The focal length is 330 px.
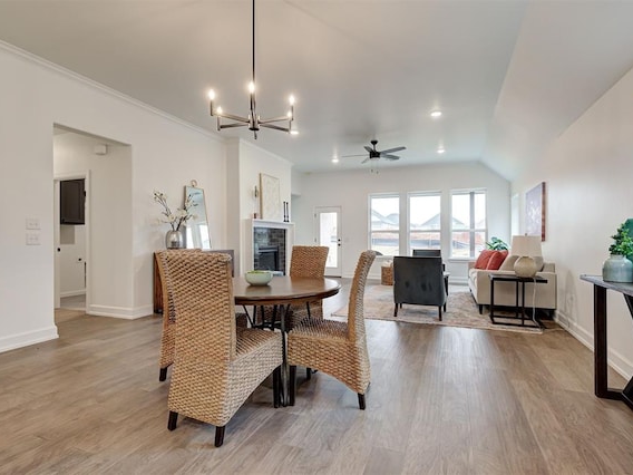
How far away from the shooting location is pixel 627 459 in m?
1.50

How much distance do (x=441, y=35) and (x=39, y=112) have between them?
394 centimetres

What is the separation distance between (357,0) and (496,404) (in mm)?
2909

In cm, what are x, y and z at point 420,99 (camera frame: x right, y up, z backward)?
(133, 175, -415)

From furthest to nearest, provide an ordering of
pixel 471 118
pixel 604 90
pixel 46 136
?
1. pixel 471 118
2. pixel 46 136
3. pixel 604 90

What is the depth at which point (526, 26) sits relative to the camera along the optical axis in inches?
101

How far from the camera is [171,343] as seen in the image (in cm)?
239

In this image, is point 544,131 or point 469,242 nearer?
point 544,131

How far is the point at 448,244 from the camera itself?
25.7 ft

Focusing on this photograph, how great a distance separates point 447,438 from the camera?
1696mm

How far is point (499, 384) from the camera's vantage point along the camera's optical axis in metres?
2.32

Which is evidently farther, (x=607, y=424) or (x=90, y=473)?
(x=607, y=424)

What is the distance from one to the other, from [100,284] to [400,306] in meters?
4.14

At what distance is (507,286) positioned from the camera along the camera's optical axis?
4.23m

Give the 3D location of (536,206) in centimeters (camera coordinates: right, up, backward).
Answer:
(337, 47, -494)

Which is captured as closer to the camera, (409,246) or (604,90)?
(604,90)

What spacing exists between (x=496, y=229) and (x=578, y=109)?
4.66m

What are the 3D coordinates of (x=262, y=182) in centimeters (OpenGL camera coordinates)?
(-105, 108, -651)

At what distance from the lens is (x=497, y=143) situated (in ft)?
18.4

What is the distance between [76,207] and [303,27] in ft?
16.6

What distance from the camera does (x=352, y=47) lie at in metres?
3.00

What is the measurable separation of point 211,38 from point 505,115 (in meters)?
3.74

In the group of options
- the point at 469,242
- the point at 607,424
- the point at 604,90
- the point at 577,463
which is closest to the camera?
the point at 577,463
